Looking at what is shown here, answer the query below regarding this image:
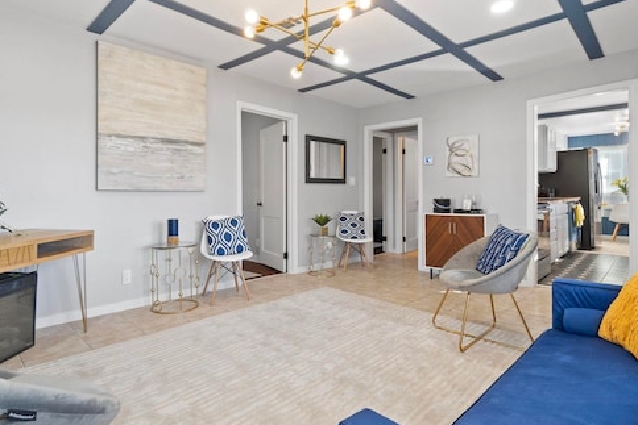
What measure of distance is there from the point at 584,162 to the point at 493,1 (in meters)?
5.80

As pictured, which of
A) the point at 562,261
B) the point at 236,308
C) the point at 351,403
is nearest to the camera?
the point at 351,403

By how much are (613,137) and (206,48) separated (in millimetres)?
9174

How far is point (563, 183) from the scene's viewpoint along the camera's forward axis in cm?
730

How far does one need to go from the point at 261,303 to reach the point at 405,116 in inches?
135

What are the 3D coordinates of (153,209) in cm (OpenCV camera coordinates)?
(-164, -3, 348)

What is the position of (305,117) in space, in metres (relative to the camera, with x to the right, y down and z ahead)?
(-0.21, -1.34, 4.98)

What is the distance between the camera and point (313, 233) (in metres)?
5.16

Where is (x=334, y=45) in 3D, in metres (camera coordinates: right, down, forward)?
(0.14, -1.58, 3.32)

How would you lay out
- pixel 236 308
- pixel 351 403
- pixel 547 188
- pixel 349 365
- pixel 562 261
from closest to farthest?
pixel 351 403
pixel 349 365
pixel 236 308
pixel 562 261
pixel 547 188

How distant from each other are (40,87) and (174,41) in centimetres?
116

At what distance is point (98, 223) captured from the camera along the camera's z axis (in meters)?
3.12

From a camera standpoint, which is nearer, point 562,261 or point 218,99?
point 218,99

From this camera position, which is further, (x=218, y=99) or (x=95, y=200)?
(x=218, y=99)

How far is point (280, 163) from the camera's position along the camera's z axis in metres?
4.94

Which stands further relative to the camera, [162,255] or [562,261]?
[562,261]

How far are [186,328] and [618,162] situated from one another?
32.6 ft

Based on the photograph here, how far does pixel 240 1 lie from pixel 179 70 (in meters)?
1.32

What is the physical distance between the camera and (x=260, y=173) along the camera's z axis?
552cm

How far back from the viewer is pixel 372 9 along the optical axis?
266 cm

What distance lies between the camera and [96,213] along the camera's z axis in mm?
3105

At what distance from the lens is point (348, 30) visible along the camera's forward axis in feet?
9.85

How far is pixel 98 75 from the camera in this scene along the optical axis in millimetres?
2991
